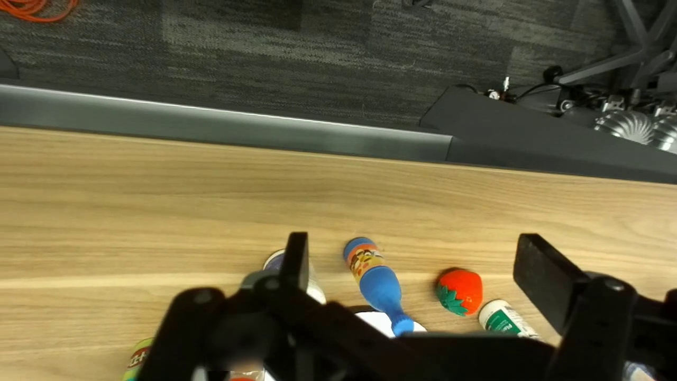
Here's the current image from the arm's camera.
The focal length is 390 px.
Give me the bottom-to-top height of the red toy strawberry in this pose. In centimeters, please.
4.3
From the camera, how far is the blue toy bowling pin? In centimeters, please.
31.1
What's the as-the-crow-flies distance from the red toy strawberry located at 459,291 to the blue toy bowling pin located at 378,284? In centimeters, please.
12.1
